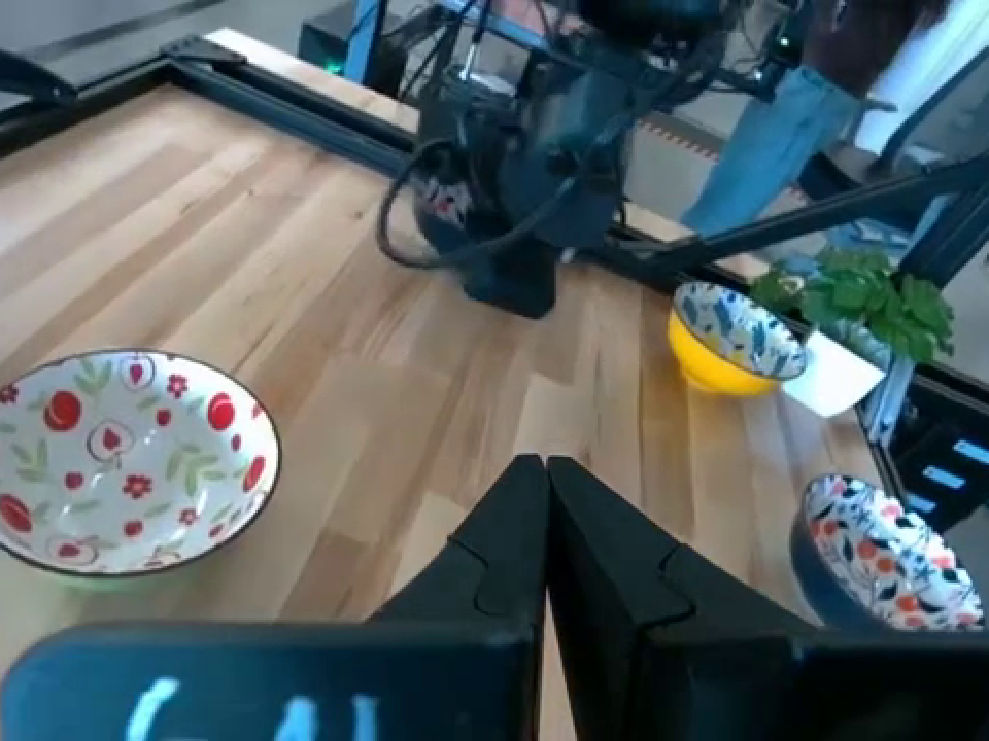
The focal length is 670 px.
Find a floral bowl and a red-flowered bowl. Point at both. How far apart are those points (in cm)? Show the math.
Floral bowl: pixel (880, 569), depth: about 44.9 cm
Red-flowered bowl: pixel (120, 455), depth: about 32.3 cm
Difference in the image plane: about 45.4 cm
Depth difference = 44.9 - 32.3 = 12.6 cm
Total distance = sqrt(difference in the image plane^2 + depth difference^2) = sqrt(45.4^2 + 12.6^2) = 47.1 cm
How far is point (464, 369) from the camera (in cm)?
48.2
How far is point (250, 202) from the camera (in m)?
0.540
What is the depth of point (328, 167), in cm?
62.7
